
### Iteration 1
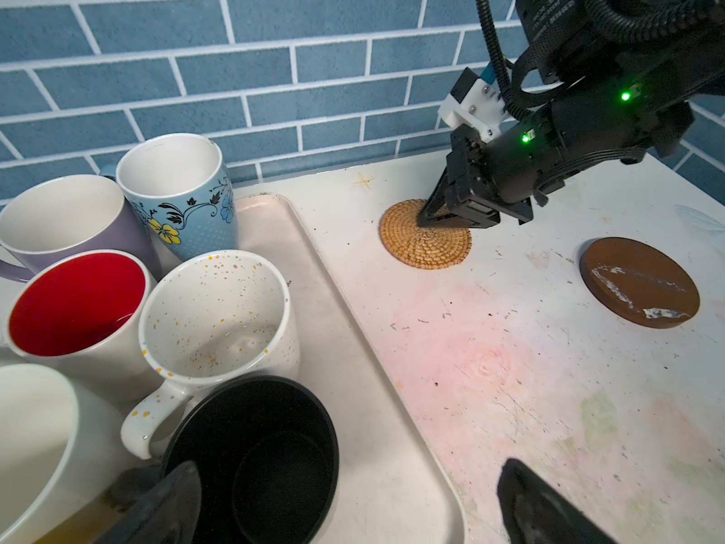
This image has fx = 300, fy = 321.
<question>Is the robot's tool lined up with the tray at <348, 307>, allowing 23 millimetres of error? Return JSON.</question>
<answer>{"value": false}</answer>
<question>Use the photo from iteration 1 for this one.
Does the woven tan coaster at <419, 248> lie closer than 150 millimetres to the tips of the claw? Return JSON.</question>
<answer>{"value": false}</answer>
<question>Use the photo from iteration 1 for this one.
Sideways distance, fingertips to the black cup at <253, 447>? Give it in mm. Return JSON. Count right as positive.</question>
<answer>{"right_mm": -67}</answer>

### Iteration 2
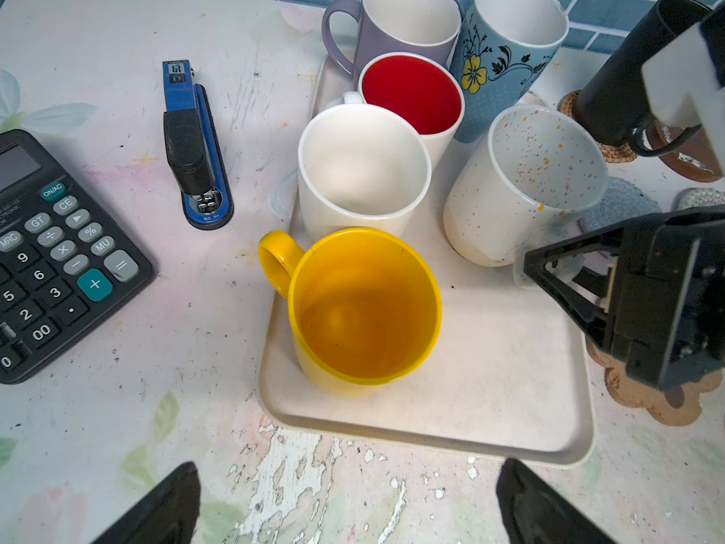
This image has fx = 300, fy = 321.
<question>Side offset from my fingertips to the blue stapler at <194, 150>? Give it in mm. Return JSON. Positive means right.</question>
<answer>{"right_mm": -111}</answer>
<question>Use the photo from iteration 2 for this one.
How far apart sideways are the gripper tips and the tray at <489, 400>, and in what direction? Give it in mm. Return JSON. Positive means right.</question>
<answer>{"right_mm": 120}</answer>
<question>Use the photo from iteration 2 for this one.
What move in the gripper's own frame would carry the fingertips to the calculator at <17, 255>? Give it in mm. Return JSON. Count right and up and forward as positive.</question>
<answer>{"right_mm": -238, "up_mm": 14, "forward_mm": 154}</answer>
